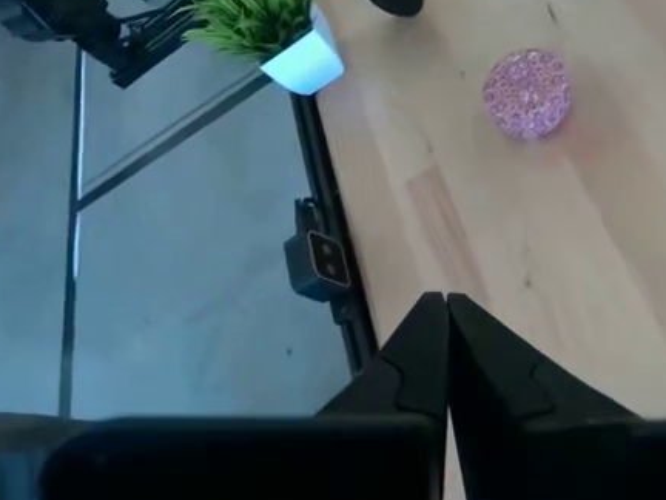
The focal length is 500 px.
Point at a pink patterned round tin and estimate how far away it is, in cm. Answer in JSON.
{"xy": [529, 87], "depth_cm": 36.3}
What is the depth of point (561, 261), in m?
0.349
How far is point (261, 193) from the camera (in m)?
1.751
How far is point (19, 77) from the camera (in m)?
3.043
